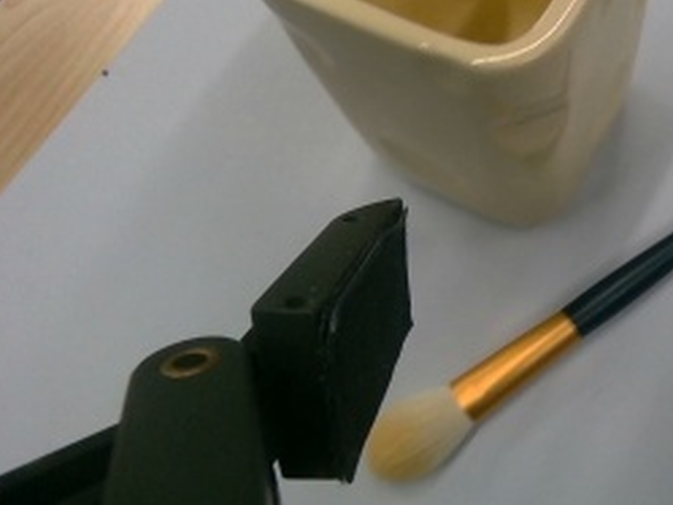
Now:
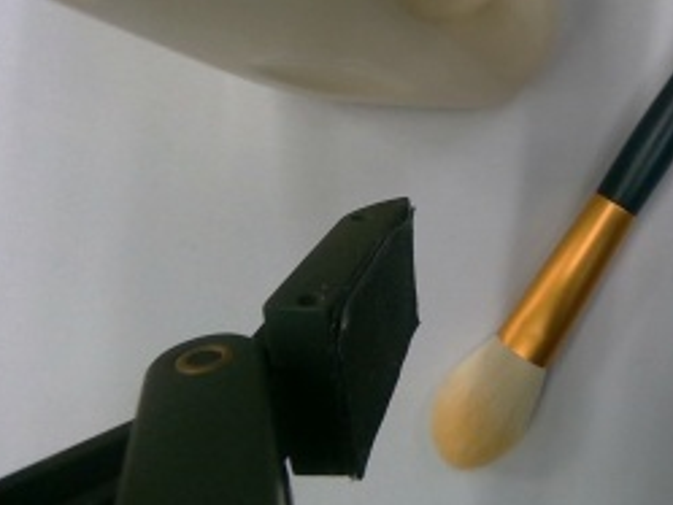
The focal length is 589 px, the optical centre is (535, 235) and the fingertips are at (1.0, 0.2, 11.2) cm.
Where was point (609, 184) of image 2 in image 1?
[571, 307]
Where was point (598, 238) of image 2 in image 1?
[548, 343]
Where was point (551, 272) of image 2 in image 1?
[506, 353]
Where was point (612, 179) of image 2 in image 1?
[574, 304]
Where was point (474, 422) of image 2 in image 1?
[403, 439]
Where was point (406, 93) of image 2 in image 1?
[460, 189]
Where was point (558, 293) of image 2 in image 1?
[503, 371]
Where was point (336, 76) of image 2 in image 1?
[423, 159]
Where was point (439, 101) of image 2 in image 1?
[479, 205]
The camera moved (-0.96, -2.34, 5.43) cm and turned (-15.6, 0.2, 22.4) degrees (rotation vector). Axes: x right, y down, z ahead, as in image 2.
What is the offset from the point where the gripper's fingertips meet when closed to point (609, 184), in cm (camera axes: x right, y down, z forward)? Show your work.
Match in image 1: (571, 307)
Lens distortion: small
Without the rotation = (571, 307) rotated by (15.6, -0.2, -22.4) degrees = (563, 131)
Shift in y = 131 - 184 = -53 px
Pixels from centre = 131 - 235 = -104 px
Depth = (focal length * move down - pixels from centre * move ahead) / shift = (589 * (-2.34) - (-104) * 5.43) / (-53) = (-1378.26 - (-564.72)) / (-53) = -813.54 / (-53) = 15.3 cm
Right of the camera = (x - centre x) * depth / focal length = (609 - 535) * 15.3 / 589 = 1.9 cm
Down from the camera = (y - centre y) * depth / focal length = (184 - 235) * 15.3 / 589 = -1.3 cm
From the fingertips = (right, down, depth) - fingertips = (1.9, -1.3, 15.3) - (1.0, 0.2, 11.2) = (0.9, -1.5, 4.1) cm
Between the fingers? no
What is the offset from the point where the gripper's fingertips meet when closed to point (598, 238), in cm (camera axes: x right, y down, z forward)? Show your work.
Match in image 1: (548, 343)
Lens distortion: small
Without the rotation = (548, 343) rotated by (15.6, -0.2, -22.4) degrees = (555, 173)
Shift in y = 173 - 238 = -65 px
Pixels from centre = 173 - 235 = -62 px
Depth = (focal length * move down - pixels from centre * move ahead) / shift = (589 * (-2.34) - (-62) * 5.43) / (-65) = (-1378.26 - (-336.66)) / (-65) = -1041.6 / (-65) = 16.0 cm
Right of the camera = (x - centre x) * depth / focal length = (598 - 535) * 16.0 / 589 = 1.7 cm
Down from the camera = (y - centre y) * depth / focal length = (238 - 235) * 16.0 / 589 = 0.1 cm
From the fingertips = (right, down, depth) - fingertips = (1.7, 0.1, 16.0) - (1.0, 0.2, 11.2) = (0.7, -0.1, 4.8) cm
Between the fingers? no
